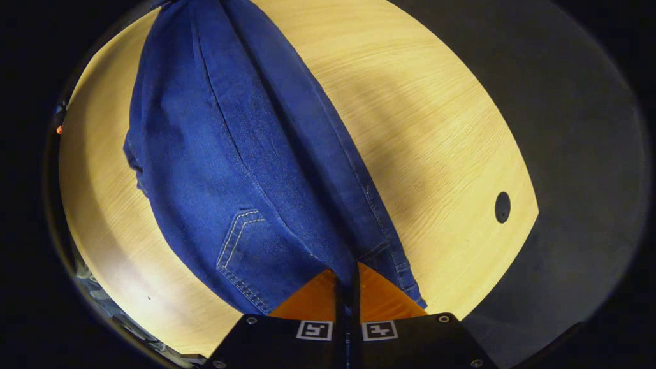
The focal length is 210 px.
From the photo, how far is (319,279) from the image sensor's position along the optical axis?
117 mm

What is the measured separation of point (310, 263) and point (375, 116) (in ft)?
0.527

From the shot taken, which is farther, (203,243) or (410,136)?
(410,136)

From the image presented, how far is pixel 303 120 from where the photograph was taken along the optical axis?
154 millimetres

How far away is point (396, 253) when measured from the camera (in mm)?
170

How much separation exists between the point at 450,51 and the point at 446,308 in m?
0.458

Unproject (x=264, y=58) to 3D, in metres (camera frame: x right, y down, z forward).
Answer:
(-0.062, -0.130, 0.149)

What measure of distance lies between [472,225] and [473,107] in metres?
0.195

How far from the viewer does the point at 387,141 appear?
7.31 inches

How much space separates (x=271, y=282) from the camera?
0.140m

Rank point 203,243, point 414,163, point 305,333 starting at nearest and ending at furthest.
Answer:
1. point 305,333
2. point 203,243
3. point 414,163

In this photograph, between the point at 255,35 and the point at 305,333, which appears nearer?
the point at 305,333

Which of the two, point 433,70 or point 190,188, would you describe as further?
point 433,70

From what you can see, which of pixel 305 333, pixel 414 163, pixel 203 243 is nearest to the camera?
pixel 305 333

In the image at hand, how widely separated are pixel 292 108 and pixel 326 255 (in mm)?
129

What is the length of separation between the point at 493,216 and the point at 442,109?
0.185 m

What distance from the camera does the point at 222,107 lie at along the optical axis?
0.451ft

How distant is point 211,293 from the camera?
0.137 m

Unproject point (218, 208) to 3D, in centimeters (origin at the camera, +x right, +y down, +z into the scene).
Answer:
(-8.5, 2.1, 14.1)

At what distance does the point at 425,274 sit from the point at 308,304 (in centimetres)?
15.6

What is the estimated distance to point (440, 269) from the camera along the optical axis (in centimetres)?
18.9

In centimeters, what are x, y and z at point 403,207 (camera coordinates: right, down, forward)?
(7.2, 2.5, 18.3)

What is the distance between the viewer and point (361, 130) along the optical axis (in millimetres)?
180
